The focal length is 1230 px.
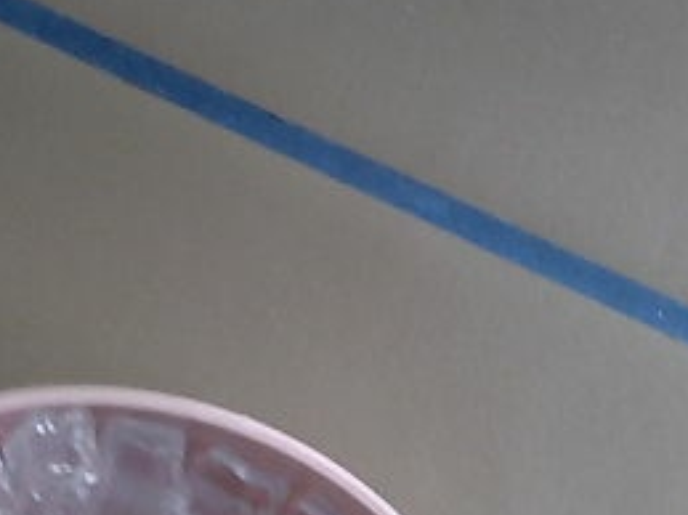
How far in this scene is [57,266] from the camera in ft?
1.157

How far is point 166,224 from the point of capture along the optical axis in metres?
0.355

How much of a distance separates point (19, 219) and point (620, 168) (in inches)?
6.87

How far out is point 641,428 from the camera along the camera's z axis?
367mm

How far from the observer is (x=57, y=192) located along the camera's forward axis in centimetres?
35.2

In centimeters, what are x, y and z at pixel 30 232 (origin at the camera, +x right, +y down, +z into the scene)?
(-9.1, -0.7, 35.2)

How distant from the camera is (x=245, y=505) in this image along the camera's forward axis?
0.312 m

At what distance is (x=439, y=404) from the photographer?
0.362 meters

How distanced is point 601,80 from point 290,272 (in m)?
0.105

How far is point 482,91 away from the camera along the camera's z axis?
1.189ft

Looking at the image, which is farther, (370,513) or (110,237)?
(110,237)

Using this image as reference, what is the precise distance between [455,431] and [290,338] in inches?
2.16

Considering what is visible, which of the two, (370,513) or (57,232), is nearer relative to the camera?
(370,513)

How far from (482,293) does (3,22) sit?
16.0 cm

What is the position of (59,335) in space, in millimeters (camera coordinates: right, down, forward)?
(-83, 23, 353)

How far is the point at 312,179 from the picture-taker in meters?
0.358

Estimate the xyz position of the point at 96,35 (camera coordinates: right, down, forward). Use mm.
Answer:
(-72, -65, 353)

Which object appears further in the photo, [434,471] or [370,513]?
[434,471]

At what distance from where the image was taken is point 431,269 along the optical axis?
36.1 centimetres

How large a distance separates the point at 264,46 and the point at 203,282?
0.071 meters

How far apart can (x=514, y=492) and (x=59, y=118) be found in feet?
0.562
